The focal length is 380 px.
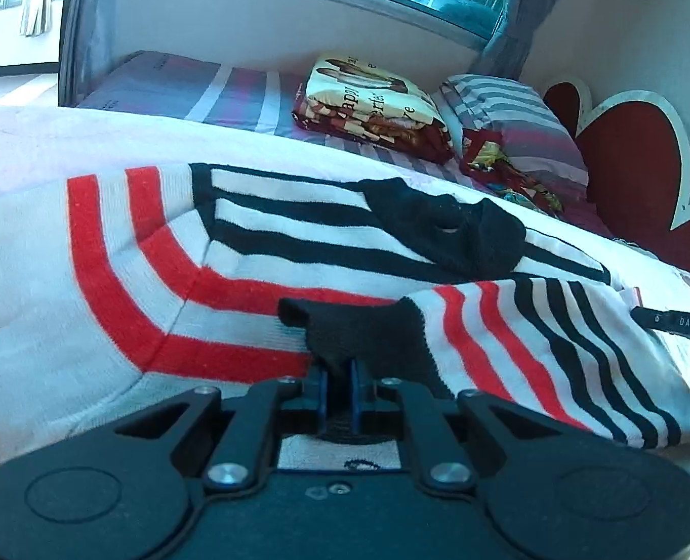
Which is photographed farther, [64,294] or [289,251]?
[289,251]

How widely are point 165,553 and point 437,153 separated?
1180 mm

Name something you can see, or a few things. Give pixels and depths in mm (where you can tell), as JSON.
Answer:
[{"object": "small white knit garment", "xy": [258, 231], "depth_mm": 201}, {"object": "striped pillow", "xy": [512, 124], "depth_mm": 1125}, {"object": "folded printed blanket", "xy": [370, 103], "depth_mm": 983}, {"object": "striped bedsheet", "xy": [228, 93], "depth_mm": 1062}, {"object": "red heart-shaped headboard", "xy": [638, 174], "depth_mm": 1051}, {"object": "white cloth", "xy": [5, 144]}]

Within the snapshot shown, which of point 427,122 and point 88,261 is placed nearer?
point 88,261

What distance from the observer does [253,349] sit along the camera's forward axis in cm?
14.8

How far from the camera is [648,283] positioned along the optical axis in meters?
0.362

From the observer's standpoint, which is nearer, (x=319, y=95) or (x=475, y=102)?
(x=319, y=95)

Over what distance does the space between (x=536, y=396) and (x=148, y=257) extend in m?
0.204

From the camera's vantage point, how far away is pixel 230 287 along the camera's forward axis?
0.168 metres

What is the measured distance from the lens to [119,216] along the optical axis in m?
0.175

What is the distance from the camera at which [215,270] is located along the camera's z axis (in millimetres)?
172

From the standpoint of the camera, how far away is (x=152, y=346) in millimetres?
132

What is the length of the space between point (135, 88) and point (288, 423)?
121.7 centimetres

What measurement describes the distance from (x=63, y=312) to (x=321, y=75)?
3.875 feet

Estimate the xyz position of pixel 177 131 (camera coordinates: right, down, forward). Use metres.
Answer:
(-0.135, -0.120, 0.262)

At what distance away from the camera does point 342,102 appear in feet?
3.195

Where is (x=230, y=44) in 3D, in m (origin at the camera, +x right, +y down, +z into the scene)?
(-0.482, -0.989, 1.284)

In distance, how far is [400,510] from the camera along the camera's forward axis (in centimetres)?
5.3
